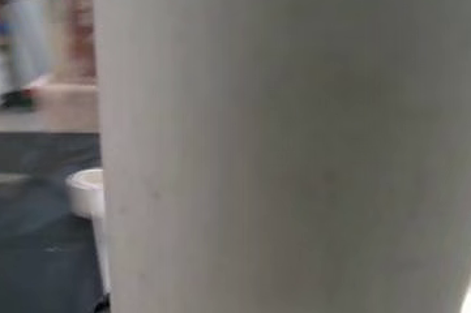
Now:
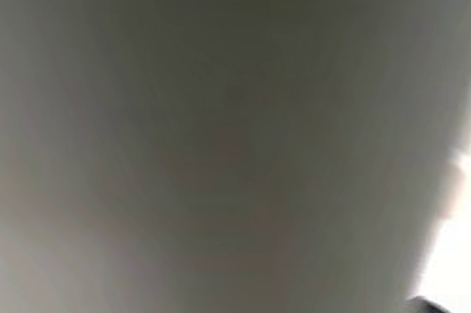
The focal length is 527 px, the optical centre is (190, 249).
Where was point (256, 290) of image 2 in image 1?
out of view
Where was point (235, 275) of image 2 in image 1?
out of view
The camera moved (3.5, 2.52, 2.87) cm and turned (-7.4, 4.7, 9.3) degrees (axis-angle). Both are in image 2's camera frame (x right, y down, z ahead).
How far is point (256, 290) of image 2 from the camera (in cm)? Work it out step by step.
In image 1: out of view, so can't triangulate
Depth: about 4.8 cm
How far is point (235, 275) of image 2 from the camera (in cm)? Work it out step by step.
In image 1: out of view, so can't triangulate
Depth: about 4.7 cm
